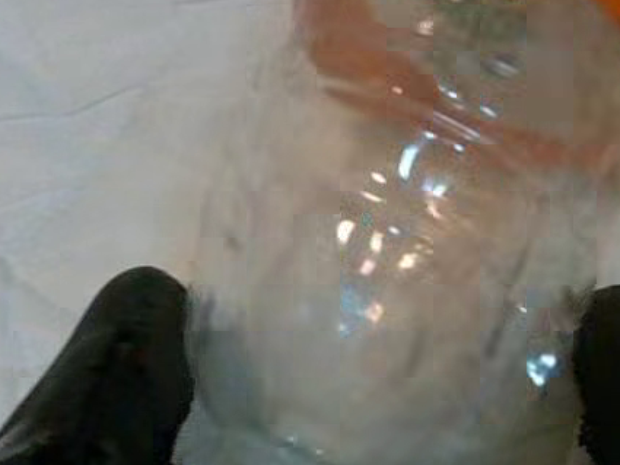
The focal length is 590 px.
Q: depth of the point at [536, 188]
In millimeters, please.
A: about 89 mm
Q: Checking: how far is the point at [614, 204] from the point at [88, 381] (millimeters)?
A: about 89 mm
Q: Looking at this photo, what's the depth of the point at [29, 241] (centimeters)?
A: about 12.5 cm
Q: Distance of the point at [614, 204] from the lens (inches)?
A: about 4.0 in
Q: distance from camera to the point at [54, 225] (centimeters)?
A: about 12.6 cm
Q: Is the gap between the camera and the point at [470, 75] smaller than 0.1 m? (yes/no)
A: yes
